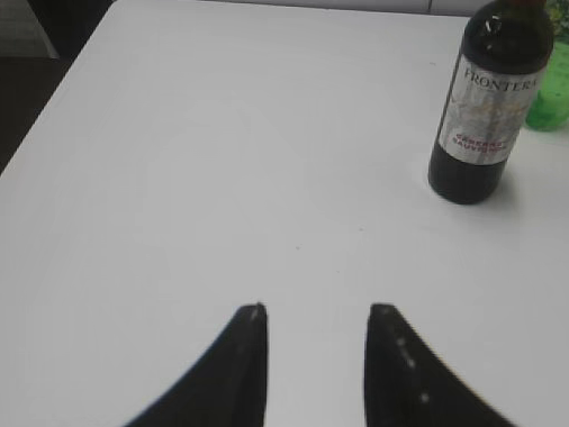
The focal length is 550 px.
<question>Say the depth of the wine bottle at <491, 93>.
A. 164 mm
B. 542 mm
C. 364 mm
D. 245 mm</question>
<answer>C.</answer>
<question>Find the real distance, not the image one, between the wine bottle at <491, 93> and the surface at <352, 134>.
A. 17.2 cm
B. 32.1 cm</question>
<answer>A.</answer>
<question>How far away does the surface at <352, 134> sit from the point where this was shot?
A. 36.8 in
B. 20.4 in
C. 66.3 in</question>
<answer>B.</answer>
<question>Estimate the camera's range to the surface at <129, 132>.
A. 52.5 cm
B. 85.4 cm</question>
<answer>A.</answer>
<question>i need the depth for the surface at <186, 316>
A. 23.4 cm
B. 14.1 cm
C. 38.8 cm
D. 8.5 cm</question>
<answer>C.</answer>
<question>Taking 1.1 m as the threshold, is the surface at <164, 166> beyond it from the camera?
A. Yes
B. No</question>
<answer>B.</answer>
